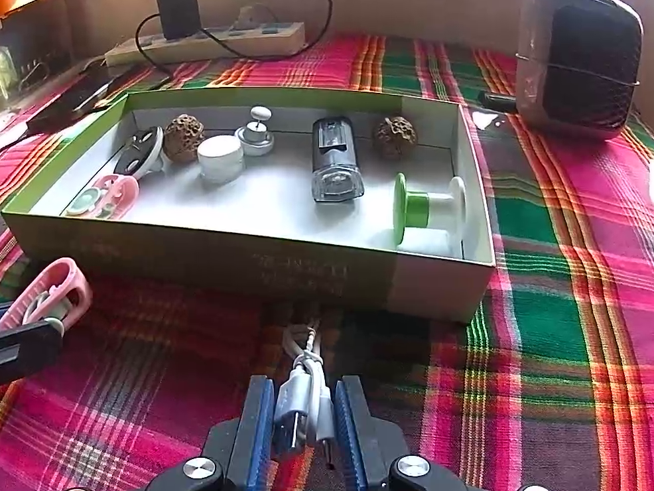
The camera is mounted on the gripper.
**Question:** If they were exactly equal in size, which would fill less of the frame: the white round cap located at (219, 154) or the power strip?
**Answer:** the power strip

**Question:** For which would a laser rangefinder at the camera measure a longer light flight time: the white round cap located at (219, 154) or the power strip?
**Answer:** the power strip

